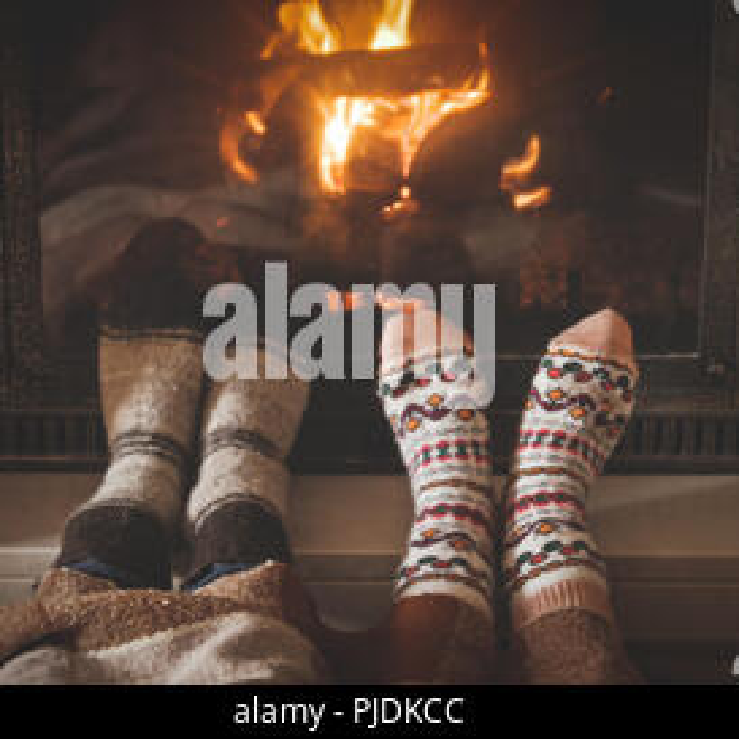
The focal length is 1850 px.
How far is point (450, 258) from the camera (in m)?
1.554
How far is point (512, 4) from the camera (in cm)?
149.4
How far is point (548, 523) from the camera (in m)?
1.422
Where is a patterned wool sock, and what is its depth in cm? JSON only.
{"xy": [561, 491], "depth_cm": 145.3}
